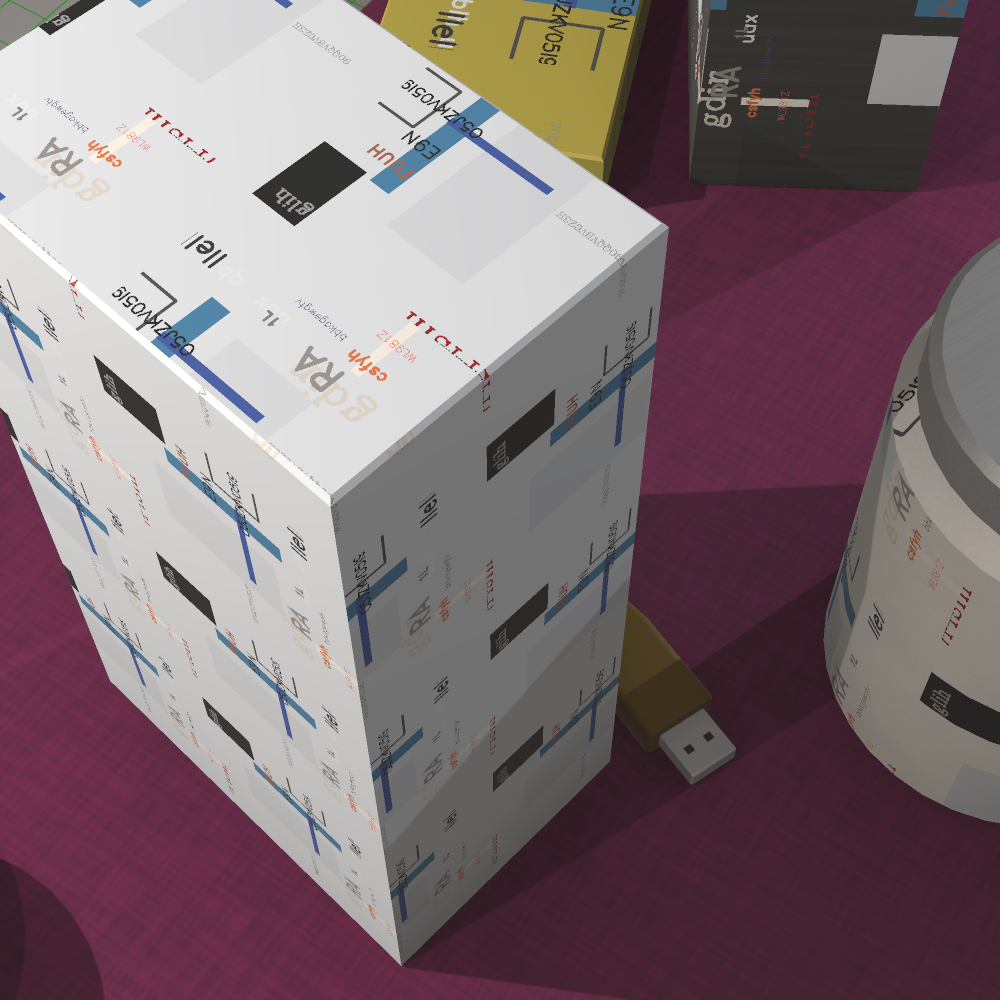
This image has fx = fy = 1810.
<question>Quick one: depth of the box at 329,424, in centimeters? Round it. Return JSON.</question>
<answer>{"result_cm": 23}</answer>
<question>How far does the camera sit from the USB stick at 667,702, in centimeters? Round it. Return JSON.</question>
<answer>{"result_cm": 39}</answer>
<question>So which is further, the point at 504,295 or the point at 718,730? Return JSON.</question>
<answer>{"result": "point at 718,730"}</answer>
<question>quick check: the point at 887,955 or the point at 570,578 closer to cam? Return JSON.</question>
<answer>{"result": "point at 570,578"}</answer>
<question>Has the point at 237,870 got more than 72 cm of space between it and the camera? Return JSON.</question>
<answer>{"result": false}</answer>
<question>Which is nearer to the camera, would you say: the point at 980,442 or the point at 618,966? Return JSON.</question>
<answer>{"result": "point at 980,442"}</answer>
